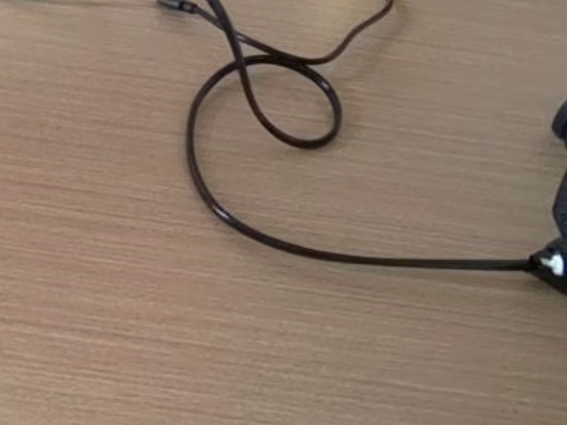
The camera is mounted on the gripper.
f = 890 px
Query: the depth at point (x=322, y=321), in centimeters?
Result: About 35 centimeters.
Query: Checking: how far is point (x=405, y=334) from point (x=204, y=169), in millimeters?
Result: About 112 millimeters.
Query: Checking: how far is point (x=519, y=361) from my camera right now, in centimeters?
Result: About 36 centimeters.
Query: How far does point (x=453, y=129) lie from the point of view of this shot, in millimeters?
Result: About 452 millimeters.
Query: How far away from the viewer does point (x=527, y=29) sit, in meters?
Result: About 0.53 meters.
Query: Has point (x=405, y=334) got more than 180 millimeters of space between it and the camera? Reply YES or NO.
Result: YES.
